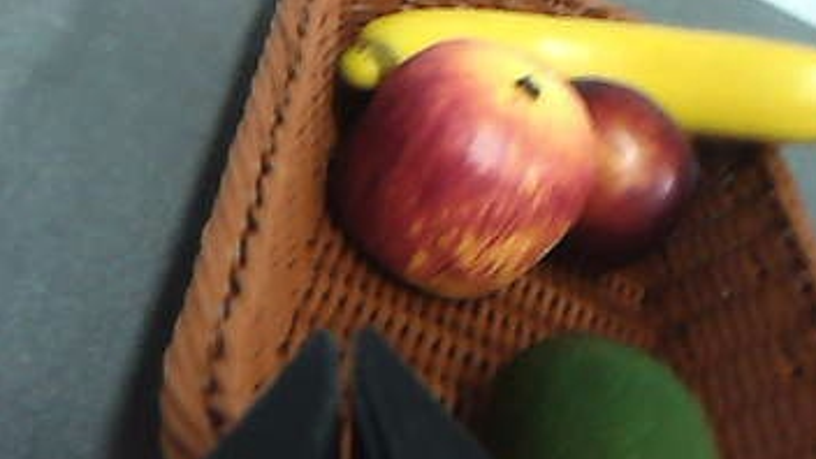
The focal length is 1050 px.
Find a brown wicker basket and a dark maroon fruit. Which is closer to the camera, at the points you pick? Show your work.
Brown wicker basket: at (249, 212), depth: about 23.0 cm
Dark maroon fruit: at (643, 163), depth: about 33.3 cm
Comparison: 23.0 < 33.3
Answer: brown wicker basket
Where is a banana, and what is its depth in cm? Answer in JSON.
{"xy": [631, 73], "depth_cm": 37.8}
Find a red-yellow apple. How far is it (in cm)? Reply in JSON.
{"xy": [467, 163], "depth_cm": 28.2}
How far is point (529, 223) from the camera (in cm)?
28.9
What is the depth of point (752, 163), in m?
0.39
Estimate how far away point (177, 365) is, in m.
0.19
